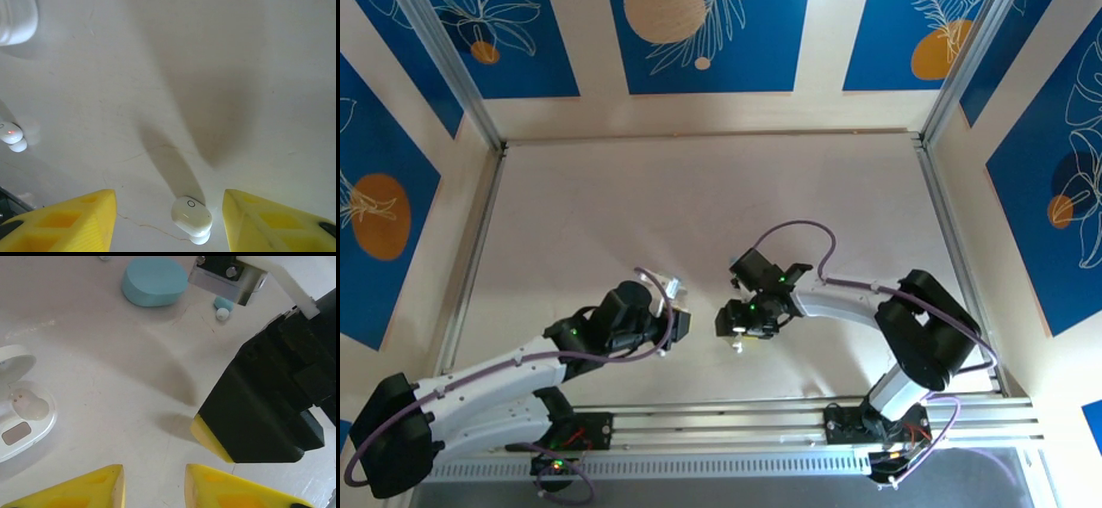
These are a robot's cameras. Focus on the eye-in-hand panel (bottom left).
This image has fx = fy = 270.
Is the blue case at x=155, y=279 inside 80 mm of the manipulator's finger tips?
no

